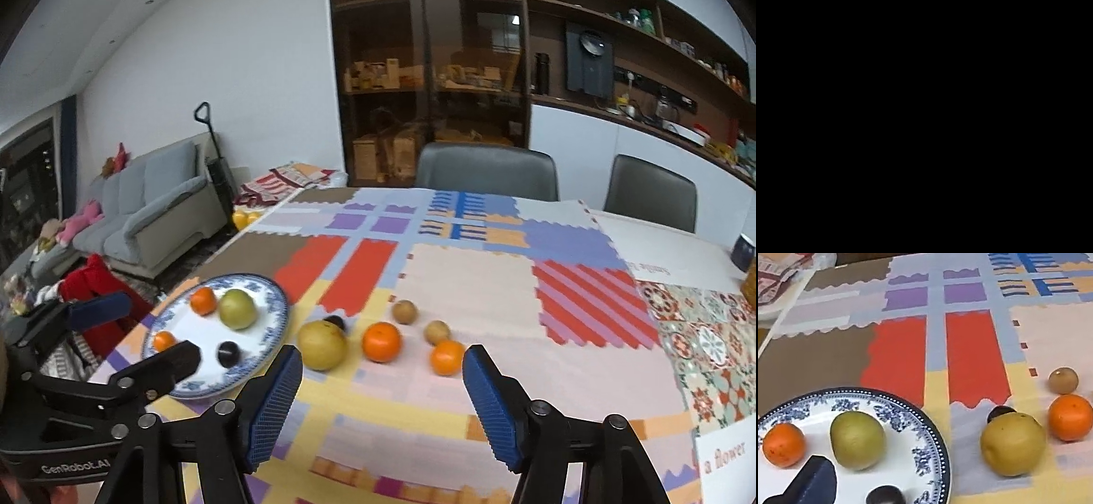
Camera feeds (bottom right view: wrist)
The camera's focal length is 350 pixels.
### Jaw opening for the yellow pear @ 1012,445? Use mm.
49 mm

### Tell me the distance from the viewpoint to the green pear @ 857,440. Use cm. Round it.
25 cm

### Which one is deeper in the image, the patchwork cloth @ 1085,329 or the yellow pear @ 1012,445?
The patchwork cloth

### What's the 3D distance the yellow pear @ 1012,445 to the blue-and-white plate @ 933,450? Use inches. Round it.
3 in

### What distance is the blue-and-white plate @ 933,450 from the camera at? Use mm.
278 mm

